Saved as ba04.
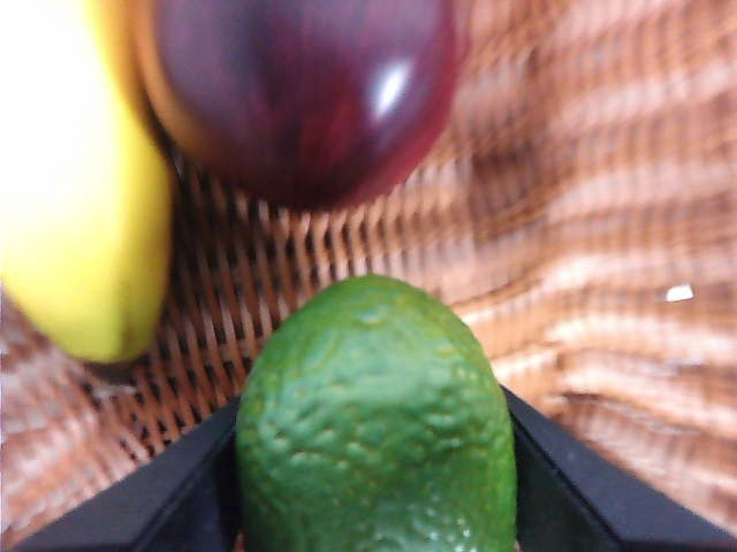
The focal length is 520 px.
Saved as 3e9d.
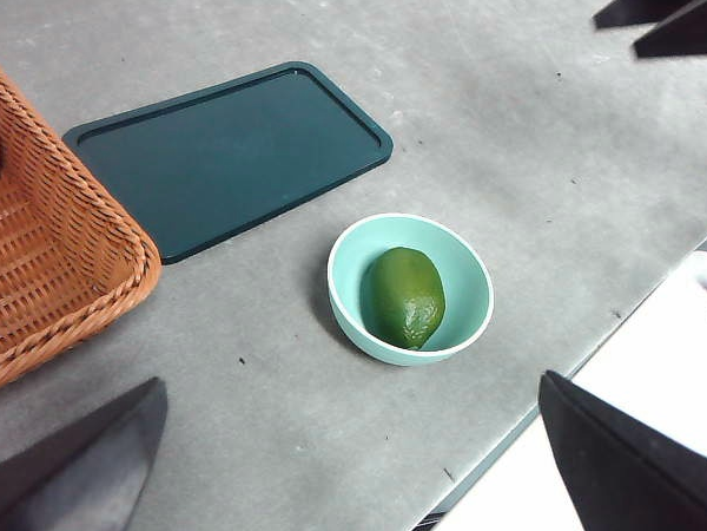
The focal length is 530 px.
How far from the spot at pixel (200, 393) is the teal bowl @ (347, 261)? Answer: 5.5 in
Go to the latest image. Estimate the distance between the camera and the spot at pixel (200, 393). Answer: 14.1 in
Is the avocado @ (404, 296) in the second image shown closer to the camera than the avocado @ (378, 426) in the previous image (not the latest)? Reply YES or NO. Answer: NO
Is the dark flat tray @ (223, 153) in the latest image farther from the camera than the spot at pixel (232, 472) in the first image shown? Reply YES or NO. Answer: YES
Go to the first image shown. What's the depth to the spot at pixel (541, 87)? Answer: 5.8 in
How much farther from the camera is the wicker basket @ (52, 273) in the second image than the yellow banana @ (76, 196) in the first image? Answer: 10.6 in
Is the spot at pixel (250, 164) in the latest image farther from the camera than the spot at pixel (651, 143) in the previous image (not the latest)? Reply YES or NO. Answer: YES
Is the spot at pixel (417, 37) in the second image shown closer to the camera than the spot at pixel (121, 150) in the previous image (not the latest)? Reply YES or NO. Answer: NO
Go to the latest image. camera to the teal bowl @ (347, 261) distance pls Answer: 16.1 in
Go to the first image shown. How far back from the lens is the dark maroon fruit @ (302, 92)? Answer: 3.6 in
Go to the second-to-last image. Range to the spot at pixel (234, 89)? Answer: 3.7 in
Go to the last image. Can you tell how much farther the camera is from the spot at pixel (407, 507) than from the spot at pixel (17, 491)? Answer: 10.3 in
